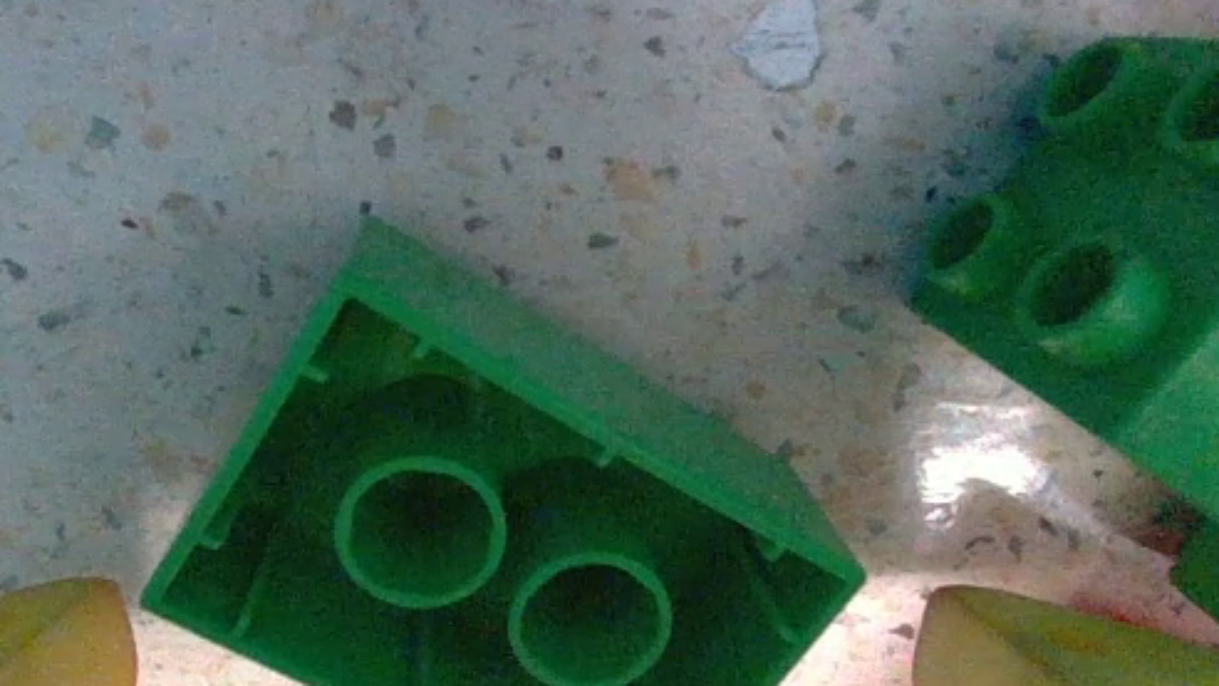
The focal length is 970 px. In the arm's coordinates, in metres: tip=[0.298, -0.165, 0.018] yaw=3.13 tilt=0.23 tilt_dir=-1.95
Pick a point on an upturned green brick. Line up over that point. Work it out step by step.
Upturned green brick: pixel (504, 570)
Going straight down, the gripper lands at: (520, 637)
Gap right in the image: about -0.002 m
Gap up in the image: about 0.012 m
Image right, in the arm's axes = (cos(yaw), sin(yaw)) = (cos(3.13), sin(3.13)) = (-1.000, 0.012)
Image up, in the arm's axes = (-sin(yaw), cos(yaw)) = (-0.012, -1.000)
Move = gap right * image right + gap up * image up = -0.002 * (-1.000, 0.012) + 0.012 * (-0.012, -1.000) = (0.002, -0.012) m
Target = tip + move = (0.298, -0.165) + (0.002, -0.012) = (0.300, -0.177) m
Distance to move = sqrt(0.002^2 + (-0.012)^2) = 0.012 m
Lined up already (within 0.02 m)? 0.012 < 0.02, so yes
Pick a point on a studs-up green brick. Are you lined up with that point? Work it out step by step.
Studs-up green brick: pixel (1140, 286)
Going straight down, the gripper lands at: (520, 637)
Gap right in the image: about 0.041 m
Gap up in the image: about 0.039 m
Image right, in the arm's axes = (cos(yaw), sin(yaw)) = (cos(3.13), sin(3.13)) = (-1.000, 0.012)
Image up, in the arm's axes = (-sin(yaw), cos(yaw)) = (-0.012, -1.000)
Move = gap right * image right + gap up * image up = 0.041 * (-1.000, 0.012) + 0.039 * (-0.012, -1.000) = (-0.041, -0.039) m
Target = tip + move = (0.298, -0.165) + (-0.041, -0.039) = (0.257, -0.204) m
Distance to move = sqrt((-0.041)^2 + (-0.039)^2) = 0.057 m
Lined up (within 0.02 m)? 0.057 >= 0.02, so no
